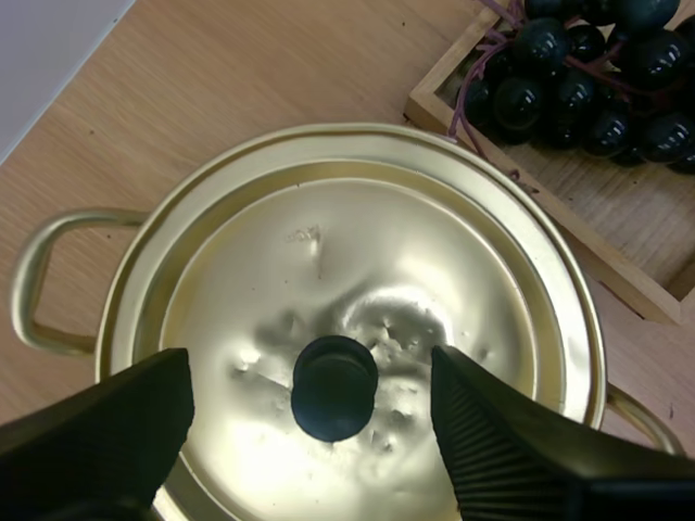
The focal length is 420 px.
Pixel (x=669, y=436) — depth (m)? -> 0.120 m
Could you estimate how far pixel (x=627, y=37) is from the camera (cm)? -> 16.2 cm
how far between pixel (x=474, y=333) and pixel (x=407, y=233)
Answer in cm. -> 4.0 cm
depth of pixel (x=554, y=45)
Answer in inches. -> 6.3 in
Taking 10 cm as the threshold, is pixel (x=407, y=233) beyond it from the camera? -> yes
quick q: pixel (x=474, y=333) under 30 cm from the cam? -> yes
